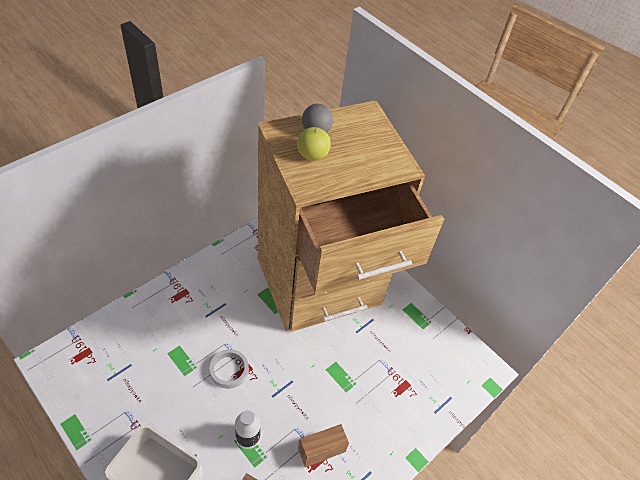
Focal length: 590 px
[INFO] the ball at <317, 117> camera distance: 1.20 m
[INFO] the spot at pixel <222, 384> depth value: 1.40 m
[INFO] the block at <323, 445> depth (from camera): 1.29 m
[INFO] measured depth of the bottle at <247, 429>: 1.26 m
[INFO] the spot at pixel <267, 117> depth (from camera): 3.21 m
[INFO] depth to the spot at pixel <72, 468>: 2.03 m
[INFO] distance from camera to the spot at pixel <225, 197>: 2.04 m
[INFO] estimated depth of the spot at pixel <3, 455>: 2.04 m
